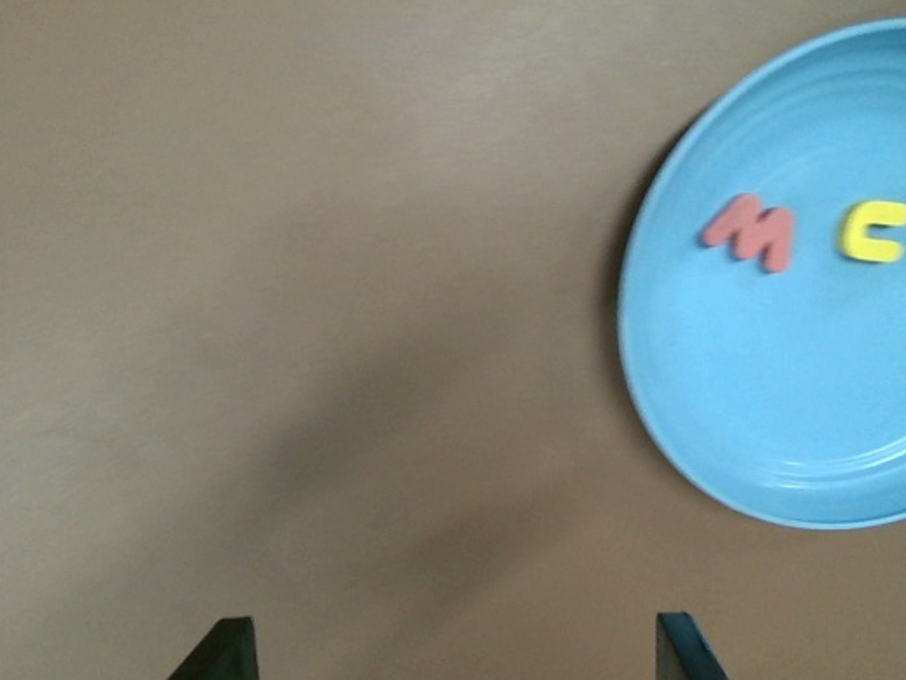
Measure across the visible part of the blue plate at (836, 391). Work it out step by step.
Actual span ≈ 19.5 cm
Opposite edges: (839, 32), (839, 526)
Span in pixels = 526 - 32 = 494 px
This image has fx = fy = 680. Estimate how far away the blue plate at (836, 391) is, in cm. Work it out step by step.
Distance = focal length × actual span / span in pixels = 680 × 19.5 / 494 = 26.8 cm
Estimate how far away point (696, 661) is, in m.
0.124
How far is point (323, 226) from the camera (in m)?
0.266
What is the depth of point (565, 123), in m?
0.259
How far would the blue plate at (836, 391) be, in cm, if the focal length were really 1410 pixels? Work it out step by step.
Distance = focal length × actual span / span in pixels = 1410 × 19.5 / 494 = 55.7 cm
